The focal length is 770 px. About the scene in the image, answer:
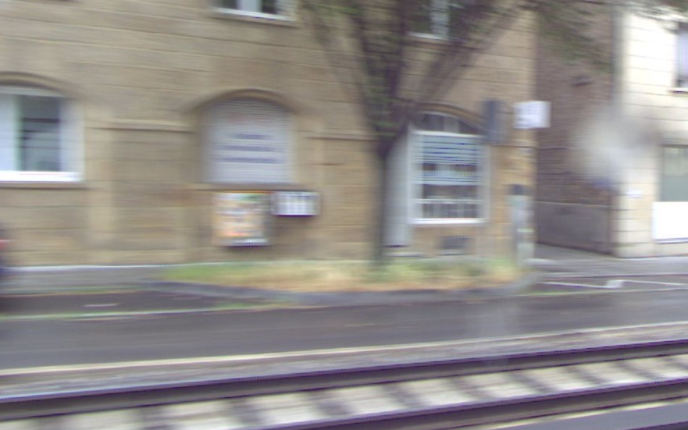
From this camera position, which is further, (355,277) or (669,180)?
(669,180)

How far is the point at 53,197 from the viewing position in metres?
14.9

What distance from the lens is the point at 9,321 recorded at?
32.6 feet

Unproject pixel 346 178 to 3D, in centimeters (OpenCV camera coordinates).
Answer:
(10, -75, 1668)

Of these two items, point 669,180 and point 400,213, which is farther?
point 669,180

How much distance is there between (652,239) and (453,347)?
1388 cm

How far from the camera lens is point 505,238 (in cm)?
1568

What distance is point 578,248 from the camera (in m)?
20.4

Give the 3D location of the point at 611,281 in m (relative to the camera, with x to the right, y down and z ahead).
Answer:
(5.12, 1.23, 14.10)

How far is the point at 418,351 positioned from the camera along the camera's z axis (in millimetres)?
7737

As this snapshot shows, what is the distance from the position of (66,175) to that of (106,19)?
9.28ft

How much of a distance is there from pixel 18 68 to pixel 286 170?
5088 mm

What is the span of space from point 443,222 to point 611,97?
6.11 metres

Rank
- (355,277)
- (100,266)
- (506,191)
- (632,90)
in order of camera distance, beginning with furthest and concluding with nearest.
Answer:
1. (632,90)
2. (506,191)
3. (100,266)
4. (355,277)

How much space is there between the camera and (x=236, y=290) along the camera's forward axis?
11901mm

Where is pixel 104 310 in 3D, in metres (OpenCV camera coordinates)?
(-3.00, 1.19, 10.58)

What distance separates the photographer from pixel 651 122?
1960 centimetres

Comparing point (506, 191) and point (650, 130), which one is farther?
point (650, 130)

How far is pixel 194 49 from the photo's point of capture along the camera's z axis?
50.9 ft

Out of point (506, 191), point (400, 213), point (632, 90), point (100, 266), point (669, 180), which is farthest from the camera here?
point (669, 180)

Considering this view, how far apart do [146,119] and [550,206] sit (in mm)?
12078

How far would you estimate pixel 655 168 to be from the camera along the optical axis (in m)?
23.6

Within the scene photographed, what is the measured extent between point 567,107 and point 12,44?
13.9 meters
